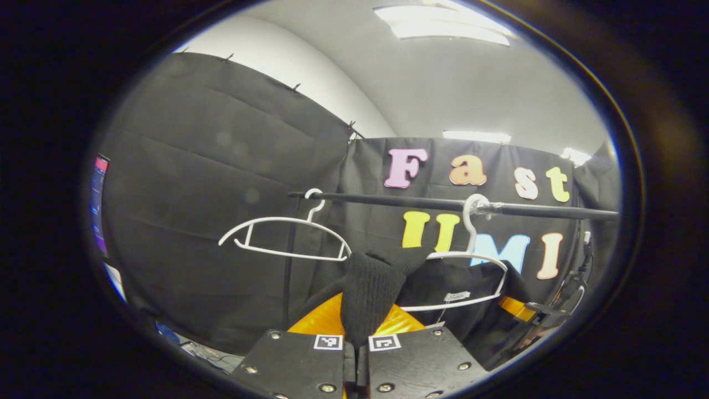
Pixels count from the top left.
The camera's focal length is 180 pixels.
Operator: Taking depth into account, what's the distance between the spot at (328, 203) and the spot at (284, 249)? (Unit: millimeters) Format: JSON
Robot: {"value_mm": 511}
Operator: Compute the depth of the spot at (452, 110) in camera coordinates. (Unit: millimeters) Format: JSON
Robot: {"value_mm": 2258}
Operator: When you look at this photo, can you tell me which of the two, the spot at (284, 249) or the spot at (416, 193), is positioned farther away from the camera that took it? Format: JSON
Robot: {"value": "spot at (416, 193)"}
Operator: What distance separates the spot at (328, 203) from the camera? (Unit: millimeters) Format: JSON
Robot: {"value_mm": 1325}
Operator: Is the spot at (390, 218) more distant from the camera than 810 mm? Format: JSON
Robot: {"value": true}
